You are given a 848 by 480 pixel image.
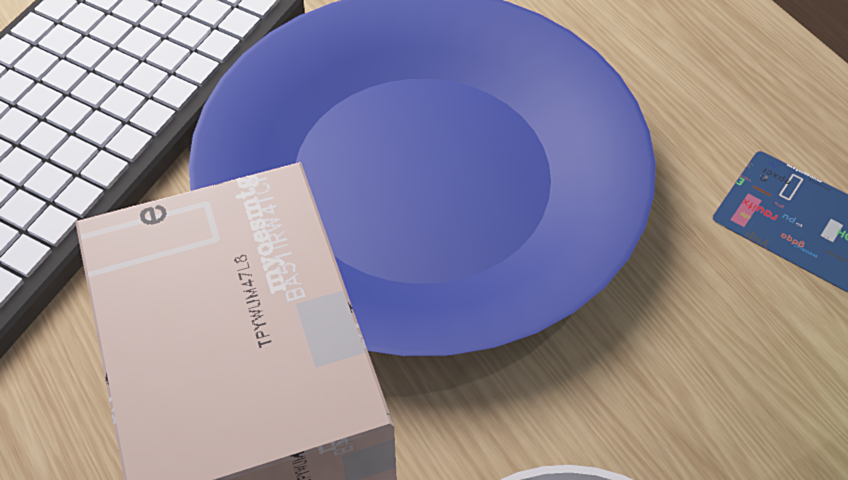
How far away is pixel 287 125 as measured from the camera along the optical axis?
52.0cm

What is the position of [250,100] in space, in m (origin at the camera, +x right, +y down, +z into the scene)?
(-0.088, -0.071, 0.517)

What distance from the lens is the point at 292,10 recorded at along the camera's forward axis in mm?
560

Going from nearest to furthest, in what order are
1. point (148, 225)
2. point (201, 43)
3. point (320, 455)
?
point (320, 455) < point (148, 225) < point (201, 43)

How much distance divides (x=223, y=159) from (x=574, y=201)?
0.172 m

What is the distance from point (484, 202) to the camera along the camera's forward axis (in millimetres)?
498

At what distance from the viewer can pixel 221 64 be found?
535 mm

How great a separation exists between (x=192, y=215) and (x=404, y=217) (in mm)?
222

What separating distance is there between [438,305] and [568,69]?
15.4 cm

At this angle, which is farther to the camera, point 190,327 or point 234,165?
point 234,165

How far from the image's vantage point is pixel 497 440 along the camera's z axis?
433 mm

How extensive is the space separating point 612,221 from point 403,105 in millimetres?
130

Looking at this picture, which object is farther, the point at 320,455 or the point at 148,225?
the point at 148,225

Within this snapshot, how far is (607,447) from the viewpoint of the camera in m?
0.431

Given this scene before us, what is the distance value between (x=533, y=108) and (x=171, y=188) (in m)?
0.190

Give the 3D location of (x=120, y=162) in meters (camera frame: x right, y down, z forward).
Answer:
(-0.148, -0.038, 0.494)

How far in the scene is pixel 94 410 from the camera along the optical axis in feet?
1.443

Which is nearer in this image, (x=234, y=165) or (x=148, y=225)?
(x=148, y=225)

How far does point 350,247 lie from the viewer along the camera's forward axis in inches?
19.00

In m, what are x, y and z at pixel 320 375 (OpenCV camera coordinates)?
(-0.026, 0.034, 0.251)

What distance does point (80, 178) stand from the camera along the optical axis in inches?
19.38

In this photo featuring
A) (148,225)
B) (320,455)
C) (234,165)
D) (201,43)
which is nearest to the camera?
(320,455)

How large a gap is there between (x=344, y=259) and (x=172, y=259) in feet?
0.693
